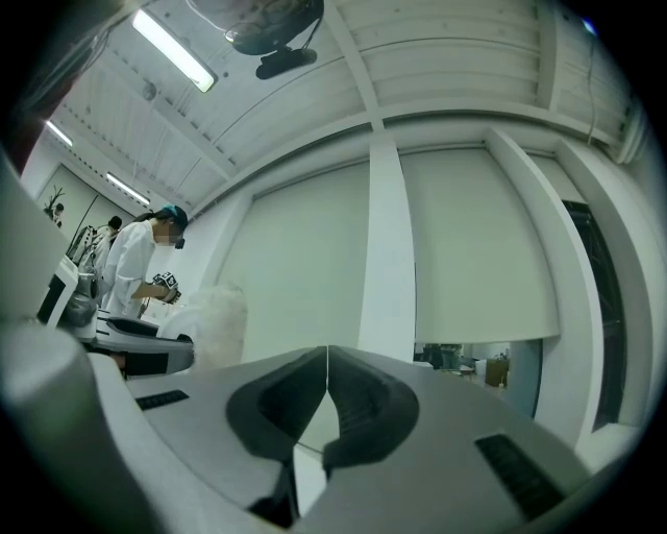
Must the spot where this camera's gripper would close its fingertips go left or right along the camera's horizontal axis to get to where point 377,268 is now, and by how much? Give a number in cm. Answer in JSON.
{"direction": "right", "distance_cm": 21.3}

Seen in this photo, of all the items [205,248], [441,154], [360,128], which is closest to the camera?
[441,154]

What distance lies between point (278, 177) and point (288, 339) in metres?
1.65

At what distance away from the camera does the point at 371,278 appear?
0.66 metres

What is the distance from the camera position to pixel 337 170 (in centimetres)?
140.8

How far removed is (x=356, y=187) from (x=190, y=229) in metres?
3.07

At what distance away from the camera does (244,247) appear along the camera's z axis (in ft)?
4.91

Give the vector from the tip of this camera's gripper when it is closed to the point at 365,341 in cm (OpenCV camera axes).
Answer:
(14.1, 23.5, 46.0)

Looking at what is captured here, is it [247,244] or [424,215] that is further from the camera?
[247,244]

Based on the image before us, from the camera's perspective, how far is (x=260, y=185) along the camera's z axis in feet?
5.67

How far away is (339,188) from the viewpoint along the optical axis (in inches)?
49.94

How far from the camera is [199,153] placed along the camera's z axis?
136.5cm

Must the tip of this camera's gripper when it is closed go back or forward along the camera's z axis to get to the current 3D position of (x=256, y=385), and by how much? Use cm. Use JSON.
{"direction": "back", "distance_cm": 4.9}

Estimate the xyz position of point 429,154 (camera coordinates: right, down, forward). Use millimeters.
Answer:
(822, -920, 1020)

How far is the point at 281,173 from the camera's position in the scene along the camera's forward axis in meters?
1.57

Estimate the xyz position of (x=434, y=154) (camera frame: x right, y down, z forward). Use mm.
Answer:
(852, -916, 1004)

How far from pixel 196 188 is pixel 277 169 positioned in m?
1.76

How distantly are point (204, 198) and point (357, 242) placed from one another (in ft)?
9.40

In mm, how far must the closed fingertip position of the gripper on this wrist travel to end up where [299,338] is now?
850

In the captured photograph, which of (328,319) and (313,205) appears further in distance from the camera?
(313,205)

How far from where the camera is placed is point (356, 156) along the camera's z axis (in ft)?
4.25

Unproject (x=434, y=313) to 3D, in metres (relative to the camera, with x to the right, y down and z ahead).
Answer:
(0.468, 0.212, 0.625)

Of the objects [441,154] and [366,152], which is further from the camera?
[366,152]

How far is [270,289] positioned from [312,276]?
0.35 meters

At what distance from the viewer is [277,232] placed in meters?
1.35

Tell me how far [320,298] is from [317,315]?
0.322ft

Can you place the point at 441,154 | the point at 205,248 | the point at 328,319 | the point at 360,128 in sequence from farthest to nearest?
the point at 205,248, the point at 360,128, the point at 441,154, the point at 328,319
